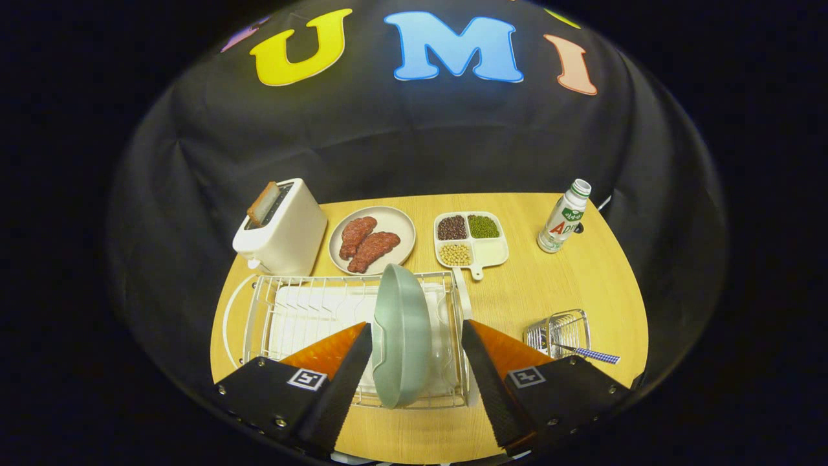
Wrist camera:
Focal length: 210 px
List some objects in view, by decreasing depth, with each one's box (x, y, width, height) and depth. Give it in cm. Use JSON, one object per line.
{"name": "red meat steak", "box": [339, 216, 38, 44], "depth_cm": 46.8}
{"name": "red meat steak", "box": [348, 232, 52, 41], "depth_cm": 43.5}
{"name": "white divided tray", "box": [433, 211, 76, 69], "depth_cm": 41.6}
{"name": "white wire dish rack", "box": [242, 271, 232, 139], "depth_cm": 34.1}
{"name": "white divided tray", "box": [268, 283, 193, 125], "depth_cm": 34.1}
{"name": "white toaster", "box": [233, 178, 94, 98], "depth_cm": 33.3}
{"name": "white bottle", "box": [537, 179, 54, 74], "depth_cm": 31.9}
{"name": "metal wire basket", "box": [523, 309, 68, 50], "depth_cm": 28.9}

